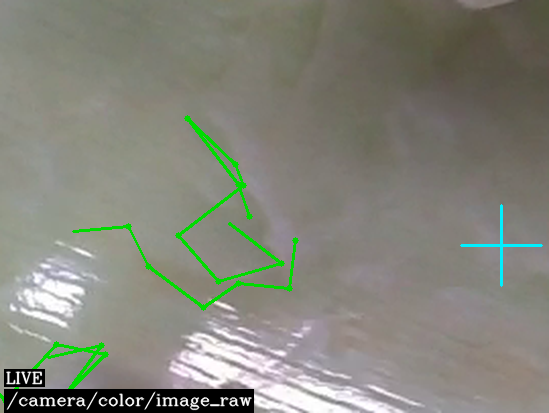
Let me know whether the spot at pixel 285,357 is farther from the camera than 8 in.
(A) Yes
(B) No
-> (B) No
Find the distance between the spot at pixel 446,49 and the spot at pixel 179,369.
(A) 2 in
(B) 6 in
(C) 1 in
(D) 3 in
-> (D) 3 in
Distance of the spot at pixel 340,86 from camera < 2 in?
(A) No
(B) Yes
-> (A) No
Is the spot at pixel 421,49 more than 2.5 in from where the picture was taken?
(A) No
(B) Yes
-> (B) Yes
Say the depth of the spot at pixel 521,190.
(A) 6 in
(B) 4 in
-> (A) 6 in
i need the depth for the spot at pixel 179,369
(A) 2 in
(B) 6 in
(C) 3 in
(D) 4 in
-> (B) 6 in
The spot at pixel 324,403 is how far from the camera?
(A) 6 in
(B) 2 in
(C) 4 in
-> (A) 6 in
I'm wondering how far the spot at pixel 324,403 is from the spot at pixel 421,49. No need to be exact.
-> 3 in
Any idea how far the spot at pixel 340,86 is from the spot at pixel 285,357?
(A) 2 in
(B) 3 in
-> (A) 2 in
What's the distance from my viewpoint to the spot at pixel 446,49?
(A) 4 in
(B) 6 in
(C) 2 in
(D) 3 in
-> (B) 6 in
